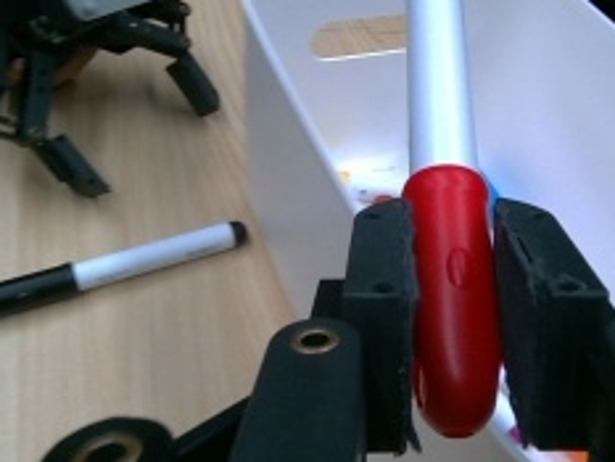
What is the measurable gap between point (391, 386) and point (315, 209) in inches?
5.89

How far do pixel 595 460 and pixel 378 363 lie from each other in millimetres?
29

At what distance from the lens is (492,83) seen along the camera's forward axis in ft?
1.155

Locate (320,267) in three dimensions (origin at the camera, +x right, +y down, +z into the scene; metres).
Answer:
(0.006, 0.015, 0.236)

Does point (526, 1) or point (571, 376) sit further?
point (526, 1)

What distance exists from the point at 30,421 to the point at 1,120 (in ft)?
0.489

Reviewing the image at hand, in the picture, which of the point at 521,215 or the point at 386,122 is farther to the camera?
the point at 386,122

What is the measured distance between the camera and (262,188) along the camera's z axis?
0.300 m

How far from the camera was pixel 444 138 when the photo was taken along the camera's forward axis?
0.110 meters

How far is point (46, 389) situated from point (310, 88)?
20.0cm

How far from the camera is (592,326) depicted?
0.067 metres

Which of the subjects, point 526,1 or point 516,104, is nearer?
point 526,1

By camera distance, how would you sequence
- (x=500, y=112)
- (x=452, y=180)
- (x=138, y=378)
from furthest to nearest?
(x=500, y=112) → (x=138, y=378) → (x=452, y=180)

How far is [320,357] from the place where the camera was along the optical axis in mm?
65

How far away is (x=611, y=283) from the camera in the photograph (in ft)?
1.024

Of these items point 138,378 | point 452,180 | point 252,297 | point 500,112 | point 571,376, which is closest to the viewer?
point 571,376

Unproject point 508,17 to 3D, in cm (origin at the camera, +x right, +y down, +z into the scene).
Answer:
(11.9, -12.8, 32.3)

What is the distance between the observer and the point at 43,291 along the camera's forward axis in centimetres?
30.5

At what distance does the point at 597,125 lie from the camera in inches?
11.56

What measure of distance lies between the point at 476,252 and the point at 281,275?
23.4cm

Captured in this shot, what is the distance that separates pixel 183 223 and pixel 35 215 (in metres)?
0.078

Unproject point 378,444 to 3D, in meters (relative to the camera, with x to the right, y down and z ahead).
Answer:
(0.010, 0.028, 0.076)

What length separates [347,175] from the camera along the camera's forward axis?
1.243 ft
